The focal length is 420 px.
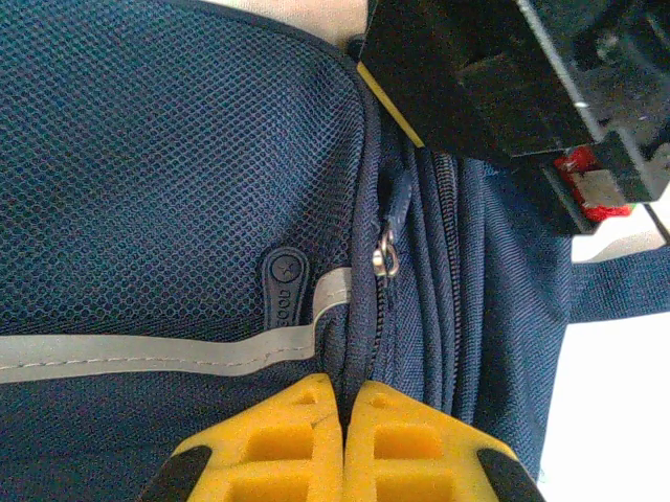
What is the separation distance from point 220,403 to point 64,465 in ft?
0.13

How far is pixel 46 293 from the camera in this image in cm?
10.0

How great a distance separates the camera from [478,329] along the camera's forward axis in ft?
0.39

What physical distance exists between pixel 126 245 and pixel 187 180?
0.02 m

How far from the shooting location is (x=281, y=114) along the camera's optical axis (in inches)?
4.65

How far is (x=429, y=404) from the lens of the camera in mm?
114

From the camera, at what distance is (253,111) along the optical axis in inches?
4.60

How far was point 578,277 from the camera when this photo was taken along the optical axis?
0.15 m

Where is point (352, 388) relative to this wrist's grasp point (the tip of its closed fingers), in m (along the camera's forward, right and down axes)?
(-0.007, 0.003, -0.006)

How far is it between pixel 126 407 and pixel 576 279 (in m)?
0.15

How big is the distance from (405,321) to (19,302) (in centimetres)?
9.8

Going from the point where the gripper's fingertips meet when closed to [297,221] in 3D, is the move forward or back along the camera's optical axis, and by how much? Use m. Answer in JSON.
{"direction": "forward", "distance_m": 0.023}

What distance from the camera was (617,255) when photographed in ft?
0.54

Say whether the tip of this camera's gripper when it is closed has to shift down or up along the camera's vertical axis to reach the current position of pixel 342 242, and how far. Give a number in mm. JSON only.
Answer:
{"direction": "up", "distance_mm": 37}

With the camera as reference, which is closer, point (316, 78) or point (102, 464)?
point (102, 464)

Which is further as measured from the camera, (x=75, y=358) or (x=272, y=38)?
(x=272, y=38)

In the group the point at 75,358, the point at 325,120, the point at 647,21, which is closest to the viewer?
the point at 647,21

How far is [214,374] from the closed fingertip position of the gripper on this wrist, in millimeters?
35

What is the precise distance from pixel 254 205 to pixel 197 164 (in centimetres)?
1.9

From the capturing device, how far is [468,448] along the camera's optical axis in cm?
6.4

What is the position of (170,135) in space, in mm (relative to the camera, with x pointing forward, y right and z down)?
(111, -44, -32)

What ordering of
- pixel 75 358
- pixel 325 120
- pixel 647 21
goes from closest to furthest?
pixel 647 21 → pixel 75 358 → pixel 325 120

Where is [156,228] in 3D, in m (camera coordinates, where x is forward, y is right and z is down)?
(0.108, -0.046, -0.007)

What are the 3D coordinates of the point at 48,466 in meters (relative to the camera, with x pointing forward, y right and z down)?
(0.098, -0.068, 0.051)

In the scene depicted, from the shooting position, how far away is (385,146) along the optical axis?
0.12 metres

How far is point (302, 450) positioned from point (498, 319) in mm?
79
